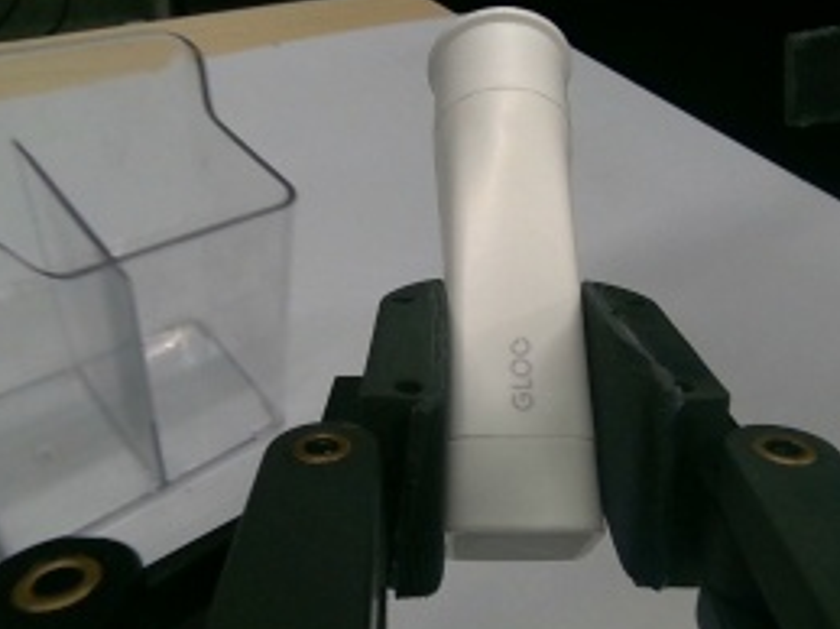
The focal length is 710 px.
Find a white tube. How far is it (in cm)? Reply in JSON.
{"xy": [523, 510], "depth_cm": 8.8}
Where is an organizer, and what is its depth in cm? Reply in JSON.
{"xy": [37, 215], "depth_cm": 17.6}
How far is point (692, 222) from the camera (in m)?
0.358
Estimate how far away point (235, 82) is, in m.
0.365
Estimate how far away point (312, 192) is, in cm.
31.2
